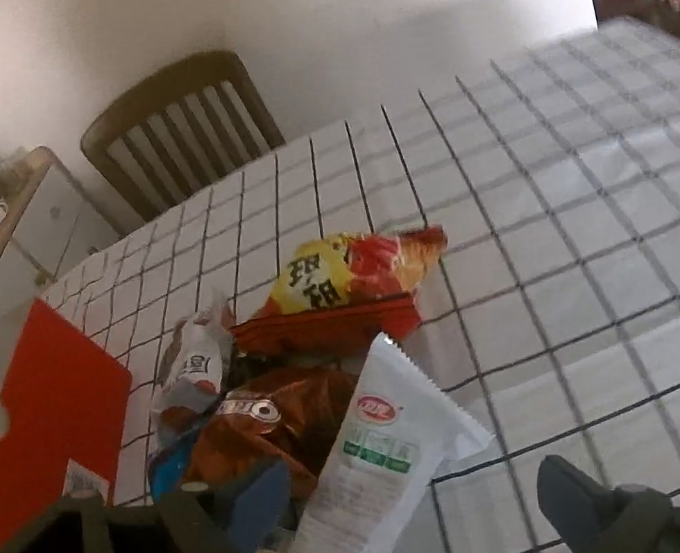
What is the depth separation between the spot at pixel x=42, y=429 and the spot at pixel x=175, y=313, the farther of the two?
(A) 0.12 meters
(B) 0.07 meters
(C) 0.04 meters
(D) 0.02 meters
(A)
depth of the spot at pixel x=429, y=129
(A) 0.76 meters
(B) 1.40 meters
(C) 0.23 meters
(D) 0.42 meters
(D)
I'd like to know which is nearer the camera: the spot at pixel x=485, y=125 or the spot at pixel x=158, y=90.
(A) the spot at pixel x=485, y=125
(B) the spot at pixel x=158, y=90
(A)
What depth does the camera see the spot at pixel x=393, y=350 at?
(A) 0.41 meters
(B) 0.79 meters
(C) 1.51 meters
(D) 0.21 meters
(D)
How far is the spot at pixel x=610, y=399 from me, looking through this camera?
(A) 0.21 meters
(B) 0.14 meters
(A)
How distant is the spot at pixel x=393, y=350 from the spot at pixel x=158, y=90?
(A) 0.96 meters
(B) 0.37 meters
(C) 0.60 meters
(A)
